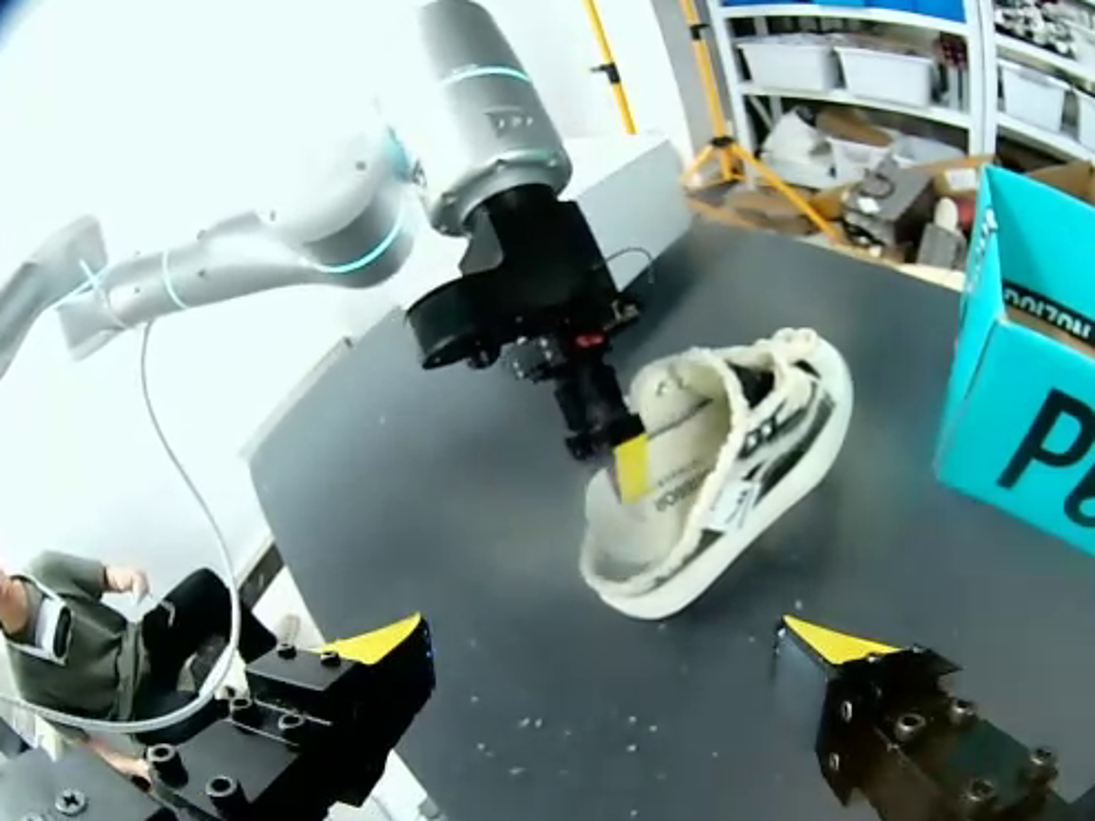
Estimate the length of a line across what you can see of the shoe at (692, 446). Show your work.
Real span: about 12.6 cm
Endpoints: (634, 384), (767, 526)
Span in the image = sqrt((767 - 634)^2 + (526 - 384)^2) = 195 px
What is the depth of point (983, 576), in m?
0.24
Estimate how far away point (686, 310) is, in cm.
47.9
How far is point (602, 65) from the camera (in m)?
1.06
